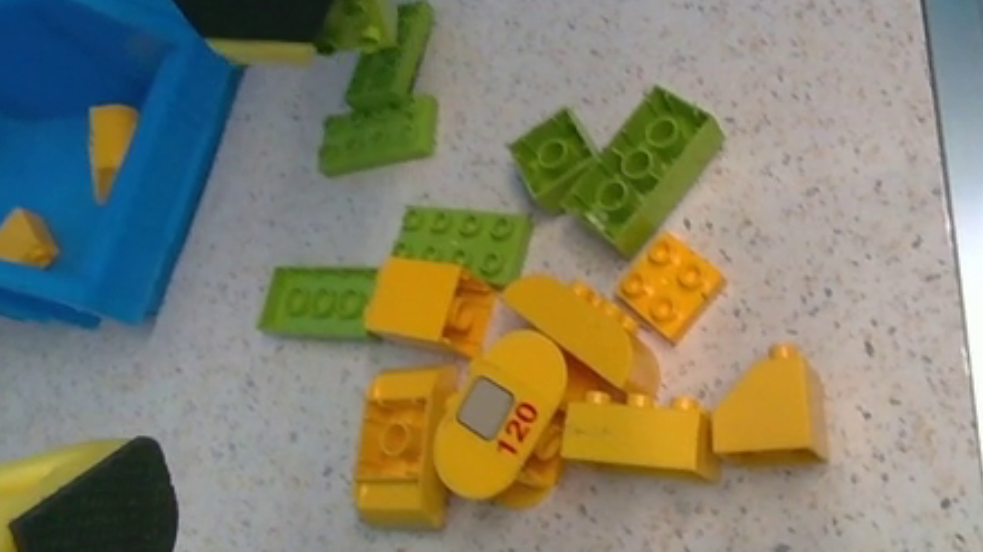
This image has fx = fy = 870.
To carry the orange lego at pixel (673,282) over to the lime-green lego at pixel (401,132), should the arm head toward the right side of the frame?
no
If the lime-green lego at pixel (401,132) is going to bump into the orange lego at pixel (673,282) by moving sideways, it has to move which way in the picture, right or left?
right
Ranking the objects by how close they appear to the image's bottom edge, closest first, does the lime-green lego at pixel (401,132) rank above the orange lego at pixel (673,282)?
no
